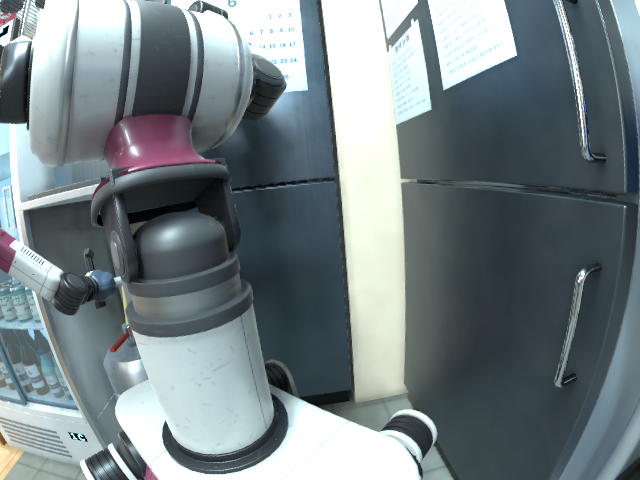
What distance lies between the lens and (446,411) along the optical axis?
0.736 meters

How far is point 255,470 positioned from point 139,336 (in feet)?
0.723

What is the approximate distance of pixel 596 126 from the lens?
0.835ft

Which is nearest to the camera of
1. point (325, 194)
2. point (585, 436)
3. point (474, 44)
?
point (585, 436)

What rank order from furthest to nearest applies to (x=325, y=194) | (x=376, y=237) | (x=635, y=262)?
(x=376, y=237)
(x=325, y=194)
(x=635, y=262)

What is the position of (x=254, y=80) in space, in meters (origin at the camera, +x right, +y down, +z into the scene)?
(-0.111, -0.271, 0.488)

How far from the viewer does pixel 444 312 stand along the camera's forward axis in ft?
2.439

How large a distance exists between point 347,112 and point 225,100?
2.136 feet

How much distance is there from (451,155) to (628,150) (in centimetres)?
41.8

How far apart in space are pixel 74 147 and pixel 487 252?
2.175 ft

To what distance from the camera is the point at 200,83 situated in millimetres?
351

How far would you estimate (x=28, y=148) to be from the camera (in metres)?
0.595

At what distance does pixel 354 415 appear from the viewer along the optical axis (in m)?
1.109

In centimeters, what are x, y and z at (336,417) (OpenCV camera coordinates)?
(2.5, 26.6, 42.8)

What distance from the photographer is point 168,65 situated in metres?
0.305

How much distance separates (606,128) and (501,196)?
0.242m

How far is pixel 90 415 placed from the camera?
2.264 ft

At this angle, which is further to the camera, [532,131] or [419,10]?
[419,10]

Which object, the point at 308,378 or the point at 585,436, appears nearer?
the point at 585,436

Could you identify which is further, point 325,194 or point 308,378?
point 308,378

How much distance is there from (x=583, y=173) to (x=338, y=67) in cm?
84.5

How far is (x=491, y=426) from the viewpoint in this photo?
51.6 centimetres

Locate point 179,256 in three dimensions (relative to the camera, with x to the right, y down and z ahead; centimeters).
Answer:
(-14.2, 1.7, 30.2)
